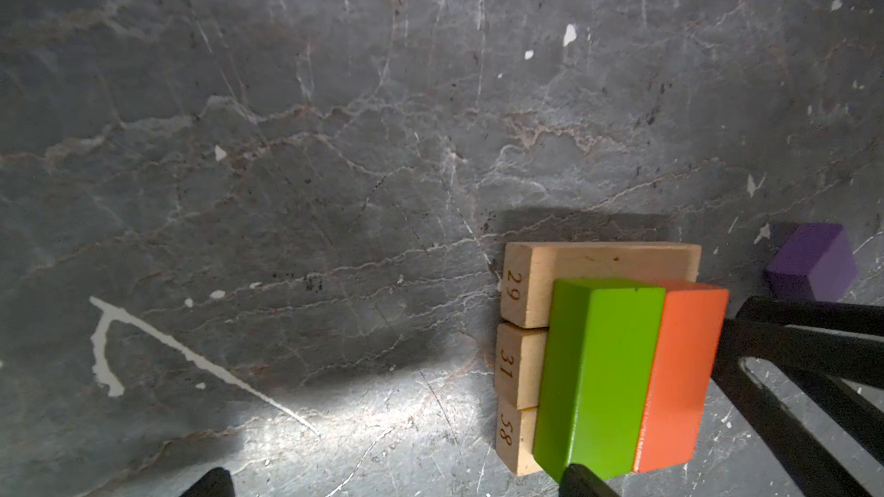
Operator: Should the operator aim the camera further left or right to push the orange bar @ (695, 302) out of the frame sooner?
Robot: left
Operator: Where should a text box go to avoid covering the orange bar, right or left?
Robot: left
